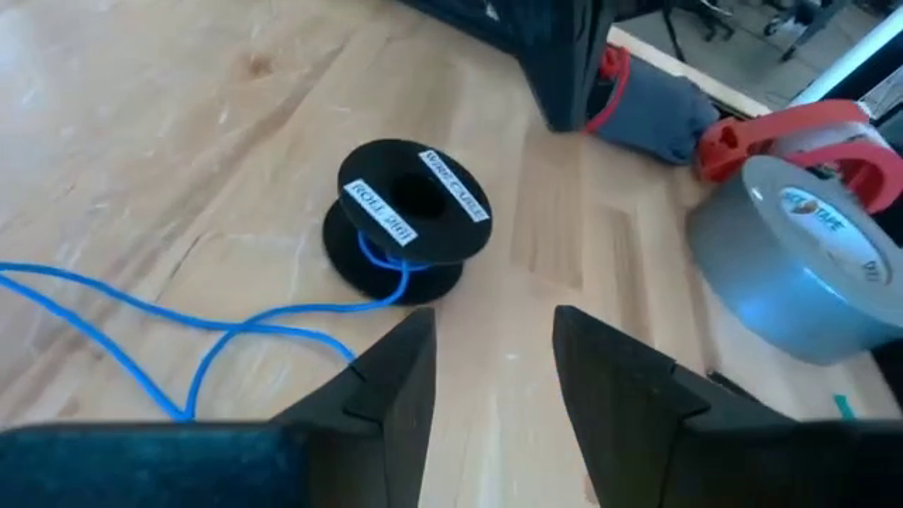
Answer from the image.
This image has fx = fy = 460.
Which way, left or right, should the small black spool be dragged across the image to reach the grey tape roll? right
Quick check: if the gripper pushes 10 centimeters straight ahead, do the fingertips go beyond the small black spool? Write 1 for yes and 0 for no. 1
